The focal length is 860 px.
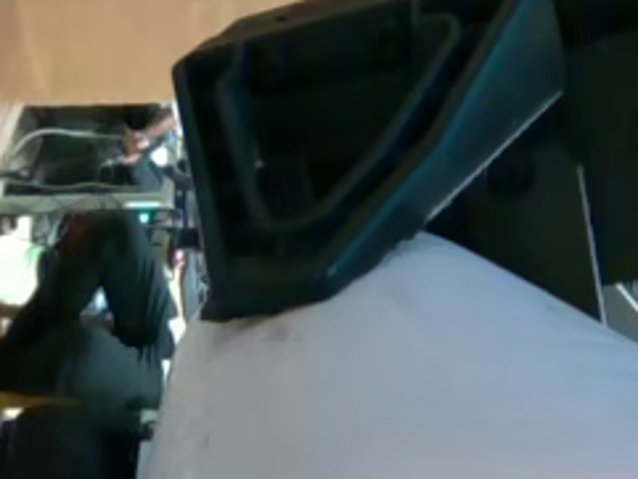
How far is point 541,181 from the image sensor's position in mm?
169

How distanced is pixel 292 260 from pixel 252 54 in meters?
0.046

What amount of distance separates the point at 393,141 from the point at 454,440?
0.060 meters

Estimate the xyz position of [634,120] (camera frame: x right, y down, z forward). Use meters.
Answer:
(0.058, -0.023, 0.182)

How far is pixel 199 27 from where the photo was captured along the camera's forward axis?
34.57 inches

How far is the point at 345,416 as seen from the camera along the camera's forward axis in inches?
3.54

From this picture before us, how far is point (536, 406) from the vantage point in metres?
0.084

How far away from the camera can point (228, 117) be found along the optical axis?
141 millimetres

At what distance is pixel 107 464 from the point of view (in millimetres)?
409

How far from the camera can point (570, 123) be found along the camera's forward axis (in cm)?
18.5

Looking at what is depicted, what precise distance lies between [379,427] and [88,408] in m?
0.373

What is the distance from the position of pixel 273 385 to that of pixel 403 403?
0.063ft

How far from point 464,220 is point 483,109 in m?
0.040

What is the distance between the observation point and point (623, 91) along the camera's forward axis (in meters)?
0.183

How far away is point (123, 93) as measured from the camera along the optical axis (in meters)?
0.907

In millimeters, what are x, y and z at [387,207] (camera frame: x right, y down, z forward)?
(9, -4, 124)

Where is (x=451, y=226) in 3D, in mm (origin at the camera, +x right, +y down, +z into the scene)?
(24, -2, 176)
